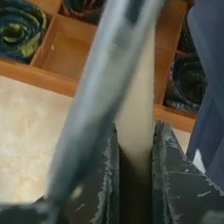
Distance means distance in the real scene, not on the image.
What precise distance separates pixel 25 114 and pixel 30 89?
0.035 metres

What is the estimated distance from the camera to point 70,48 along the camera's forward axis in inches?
23.30

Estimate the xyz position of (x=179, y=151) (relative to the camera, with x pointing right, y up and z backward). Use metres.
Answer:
(0.018, -0.010, -0.112)

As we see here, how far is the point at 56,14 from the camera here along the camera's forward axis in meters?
0.562

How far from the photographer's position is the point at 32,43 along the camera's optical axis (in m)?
0.542

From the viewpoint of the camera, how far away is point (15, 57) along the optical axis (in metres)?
0.537

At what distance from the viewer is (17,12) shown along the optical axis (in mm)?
556

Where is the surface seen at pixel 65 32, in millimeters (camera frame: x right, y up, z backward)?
(-64, 110, -582)

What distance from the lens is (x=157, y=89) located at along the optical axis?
559 mm

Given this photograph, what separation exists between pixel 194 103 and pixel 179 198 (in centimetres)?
45.3

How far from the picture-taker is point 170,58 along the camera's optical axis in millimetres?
560

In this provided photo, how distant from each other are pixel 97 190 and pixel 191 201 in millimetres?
20

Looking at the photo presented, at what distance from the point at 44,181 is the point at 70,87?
12.1 centimetres

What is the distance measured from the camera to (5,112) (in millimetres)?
563
